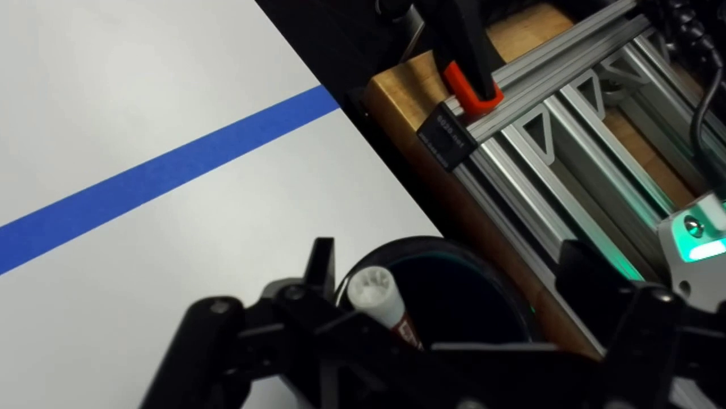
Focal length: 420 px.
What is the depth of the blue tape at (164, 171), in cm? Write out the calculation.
Real span ≈ 2.3 cm
Edge pixels: (153, 158), (169, 191)
Span in the image = √((169 − 153)² + (191 − 158)²) = 37 px
Depth = focal length × real span ÷ span in the image = 420 × 2.3 ÷ 37 = 26.1 cm
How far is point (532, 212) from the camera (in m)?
0.260
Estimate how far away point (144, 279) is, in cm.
22.8
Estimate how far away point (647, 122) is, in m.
0.376
